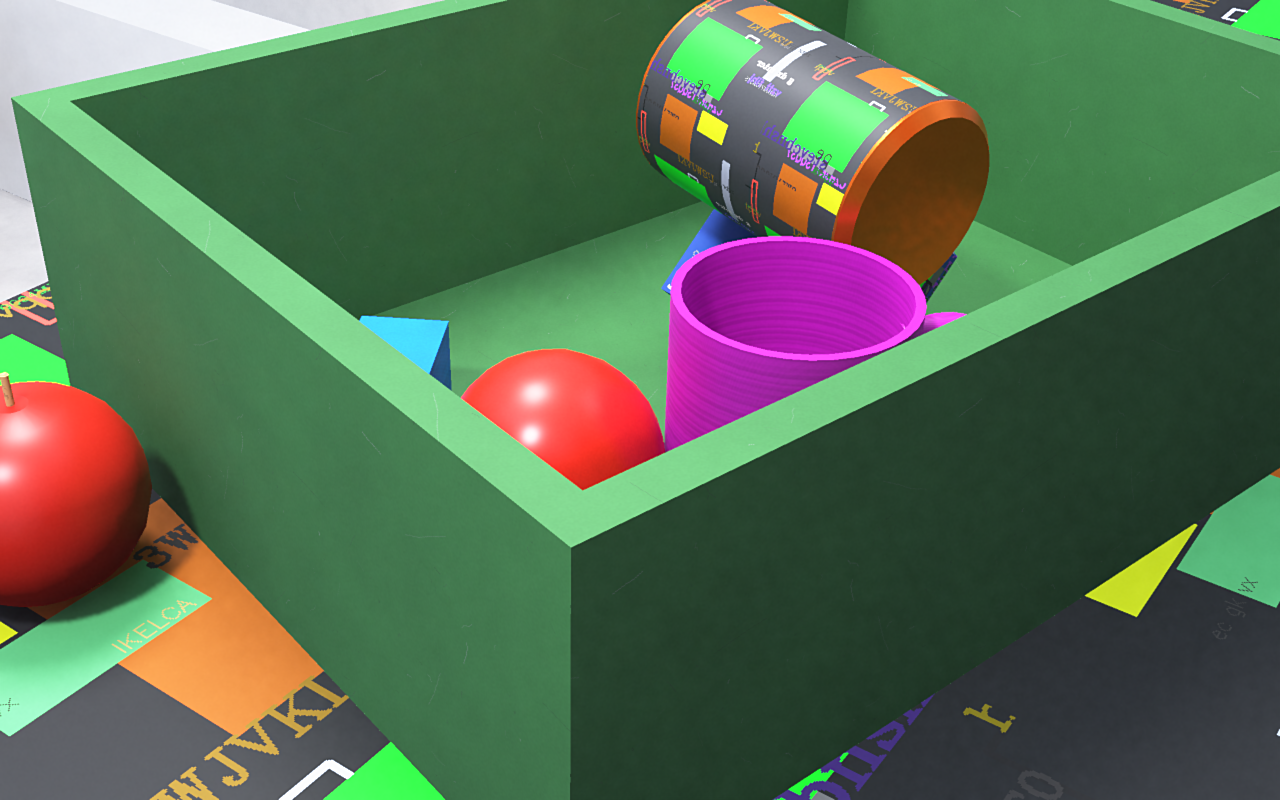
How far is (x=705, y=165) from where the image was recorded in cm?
53.7

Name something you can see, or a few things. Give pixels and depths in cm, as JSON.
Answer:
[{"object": "can", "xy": [811, 136], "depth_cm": 50.2}]

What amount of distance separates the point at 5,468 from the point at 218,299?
0.08 metres

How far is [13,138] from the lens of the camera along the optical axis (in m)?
2.02

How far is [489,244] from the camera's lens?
65.0cm

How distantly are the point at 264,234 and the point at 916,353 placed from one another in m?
0.29

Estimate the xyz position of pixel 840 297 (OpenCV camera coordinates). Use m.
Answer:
(0.064, -0.033, 0.494)

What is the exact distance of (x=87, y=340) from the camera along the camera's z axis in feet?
1.74

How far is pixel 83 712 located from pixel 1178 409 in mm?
338

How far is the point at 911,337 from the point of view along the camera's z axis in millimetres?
442

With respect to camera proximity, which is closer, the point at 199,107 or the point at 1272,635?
the point at 1272,635

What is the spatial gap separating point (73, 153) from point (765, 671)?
266 mm

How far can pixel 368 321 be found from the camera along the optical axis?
0.56m

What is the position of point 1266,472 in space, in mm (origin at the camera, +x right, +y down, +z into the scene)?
(223, 26, 551)

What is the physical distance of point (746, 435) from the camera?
35.1 cm

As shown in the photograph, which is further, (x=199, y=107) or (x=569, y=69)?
(x=569, y=69)

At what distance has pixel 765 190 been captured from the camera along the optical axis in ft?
1.69

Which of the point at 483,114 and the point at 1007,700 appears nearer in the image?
the point at 1007,700
